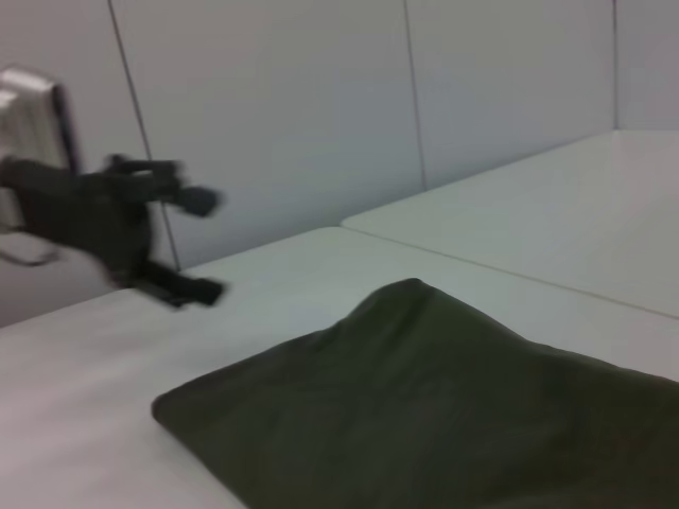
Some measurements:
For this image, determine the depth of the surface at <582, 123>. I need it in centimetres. about 112.4 centimetres
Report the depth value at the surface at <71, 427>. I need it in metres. about 0.455 metres
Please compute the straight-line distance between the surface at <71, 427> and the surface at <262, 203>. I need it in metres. about 0.468 metres
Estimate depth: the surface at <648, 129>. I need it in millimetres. about 1107 millimetres
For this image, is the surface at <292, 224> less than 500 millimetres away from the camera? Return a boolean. false
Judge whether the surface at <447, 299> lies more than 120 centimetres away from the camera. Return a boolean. false
